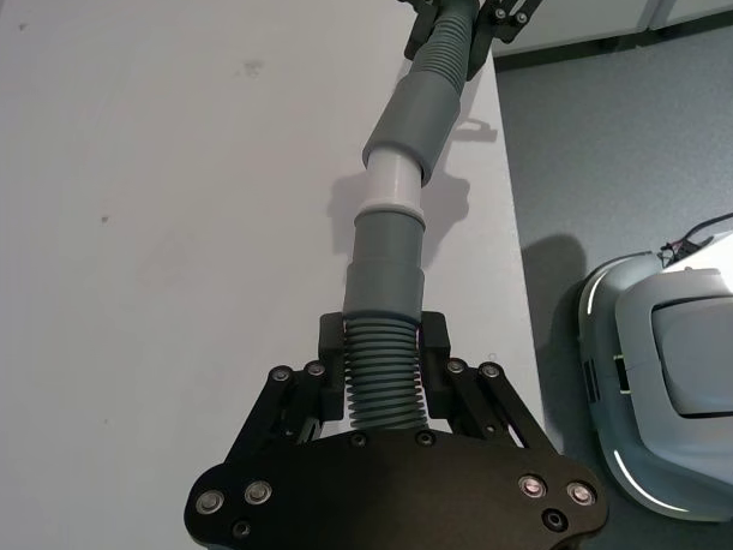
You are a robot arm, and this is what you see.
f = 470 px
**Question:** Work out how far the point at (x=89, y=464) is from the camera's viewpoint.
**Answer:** 29.2 cm

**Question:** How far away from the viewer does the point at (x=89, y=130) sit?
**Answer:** 37.4 cm

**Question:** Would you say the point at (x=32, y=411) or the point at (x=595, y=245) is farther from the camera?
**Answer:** The point at (x=595, y=245)

